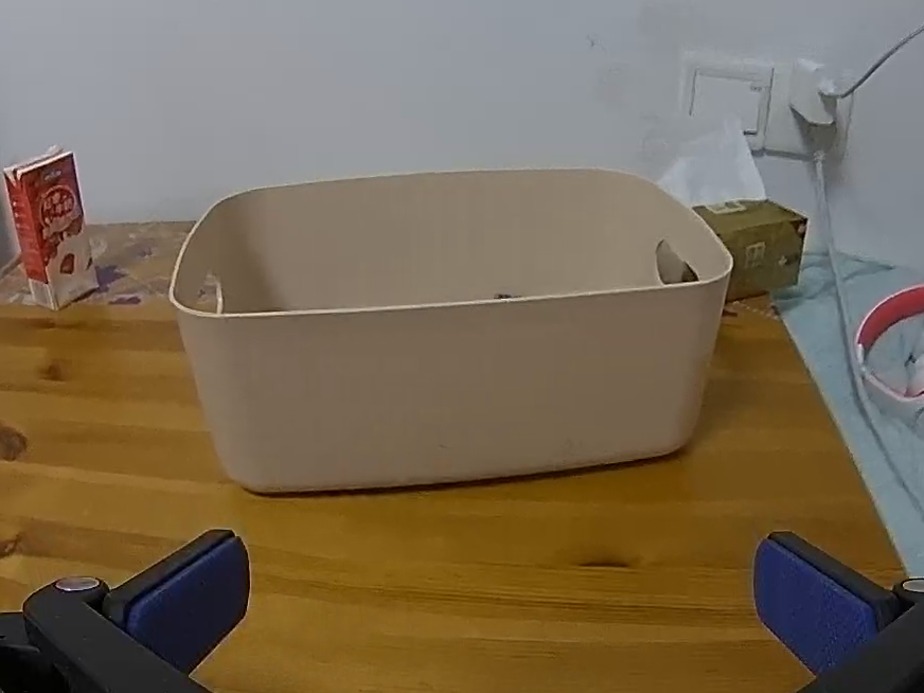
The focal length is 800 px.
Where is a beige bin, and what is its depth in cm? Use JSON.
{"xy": [392, 330], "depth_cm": 35.3}
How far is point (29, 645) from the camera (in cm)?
7.7
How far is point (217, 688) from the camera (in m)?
0.302
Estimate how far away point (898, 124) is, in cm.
70.2
